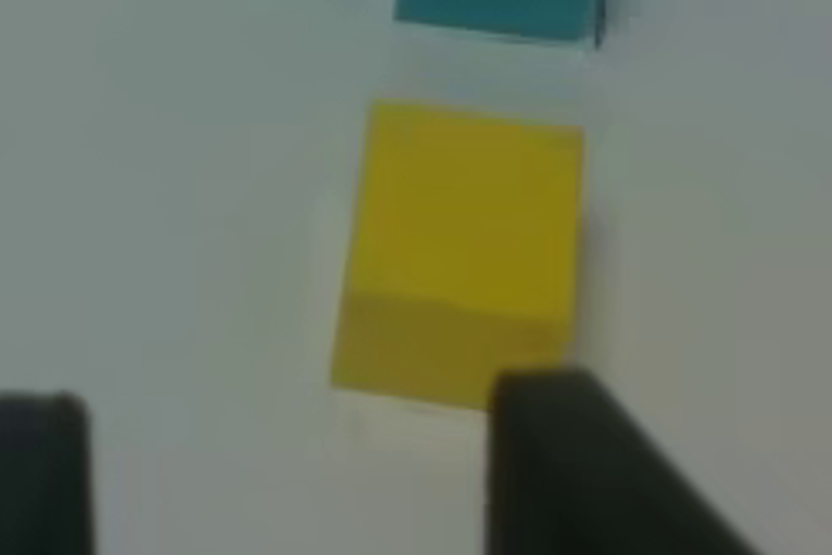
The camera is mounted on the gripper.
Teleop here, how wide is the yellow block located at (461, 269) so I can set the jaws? 1.5 in.
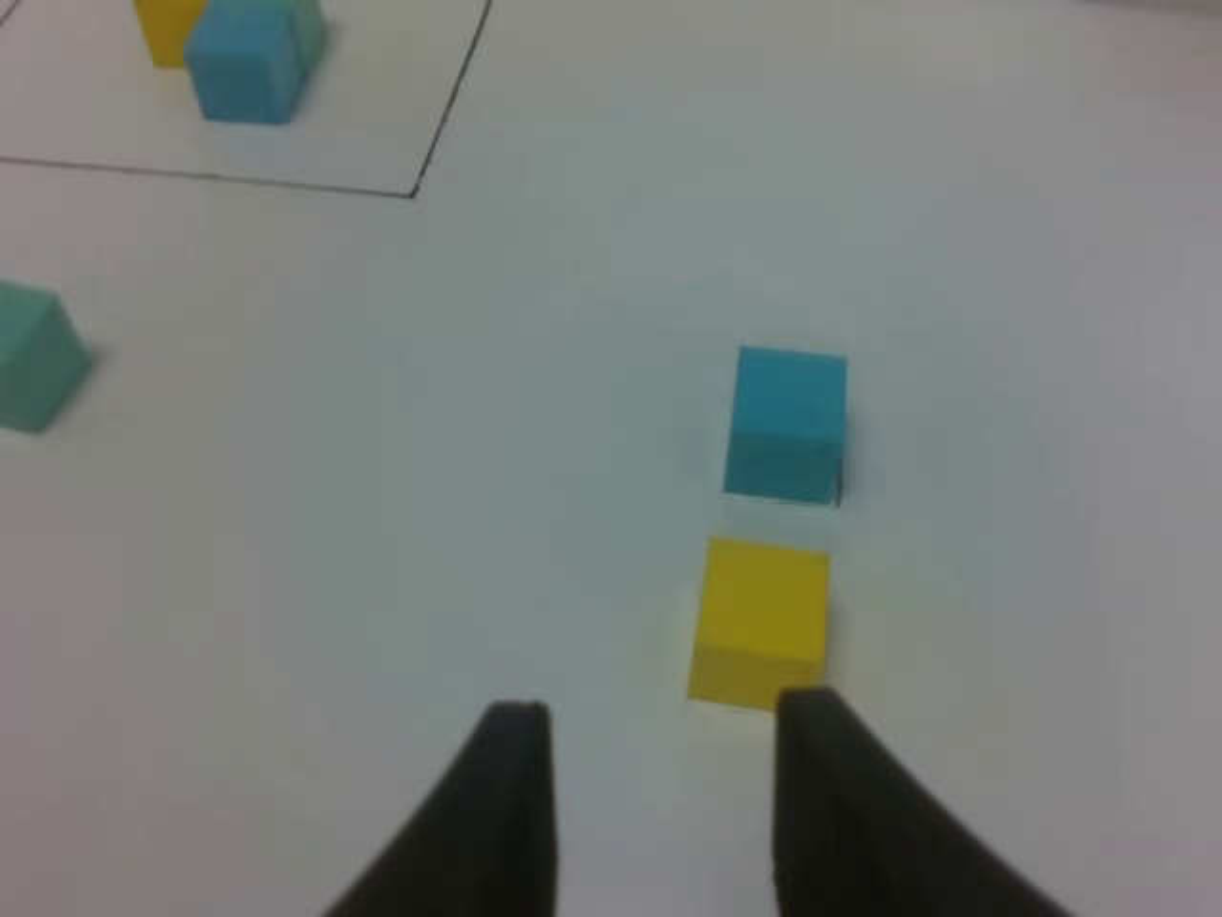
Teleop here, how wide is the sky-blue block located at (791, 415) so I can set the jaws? 1.6 in.
